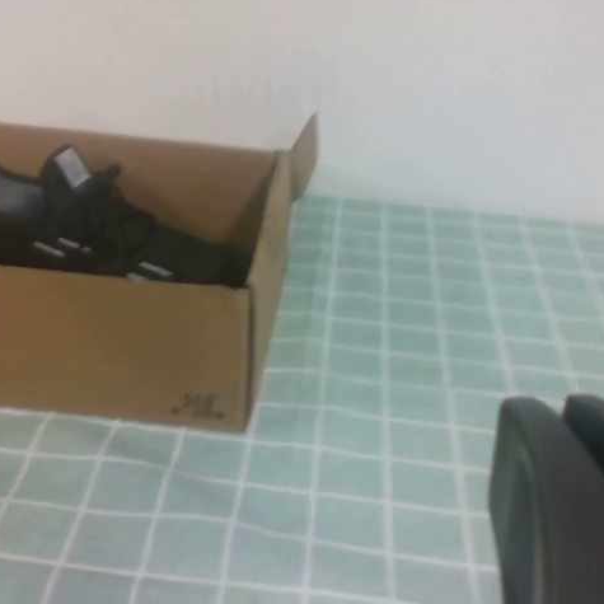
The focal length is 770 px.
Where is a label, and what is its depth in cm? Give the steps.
Pixel: (69, 159)
Edge pixels: (62, 151), (82, 182)
Size in the image = sqrt((82 - 62)^2 + (182 - 151)^2) = 37 px
Physical size: about 3.0 cm
Depth = focal length * physical size / size in the image = 770 * 3.0 / 37 = 62.4 cm
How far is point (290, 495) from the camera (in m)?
0.486
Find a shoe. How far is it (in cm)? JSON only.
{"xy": [65, 219], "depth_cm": 62.6}
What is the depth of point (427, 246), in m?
0.735
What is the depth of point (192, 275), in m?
0.624
